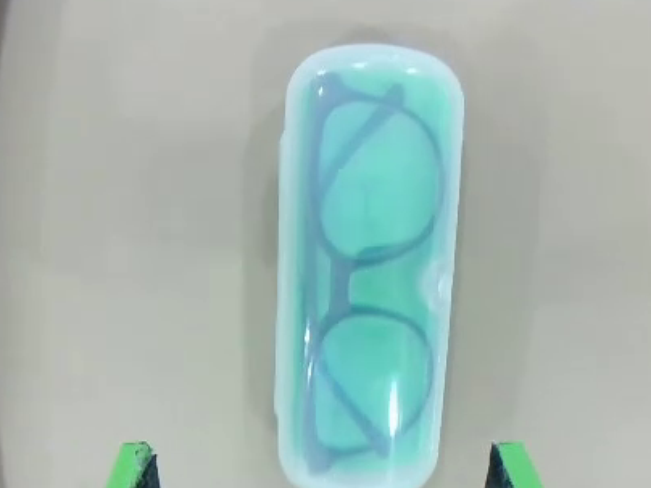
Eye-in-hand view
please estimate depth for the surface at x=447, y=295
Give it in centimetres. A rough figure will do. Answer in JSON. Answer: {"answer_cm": 21}
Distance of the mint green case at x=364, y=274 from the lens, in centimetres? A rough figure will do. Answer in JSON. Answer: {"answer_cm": 20}
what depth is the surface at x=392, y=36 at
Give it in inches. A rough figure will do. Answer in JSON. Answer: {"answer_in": 8}
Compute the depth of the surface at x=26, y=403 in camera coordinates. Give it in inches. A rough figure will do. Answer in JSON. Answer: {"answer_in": 9}
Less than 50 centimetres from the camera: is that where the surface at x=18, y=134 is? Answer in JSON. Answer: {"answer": true}
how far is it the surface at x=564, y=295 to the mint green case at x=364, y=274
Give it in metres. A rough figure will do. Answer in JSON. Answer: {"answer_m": 0.08}
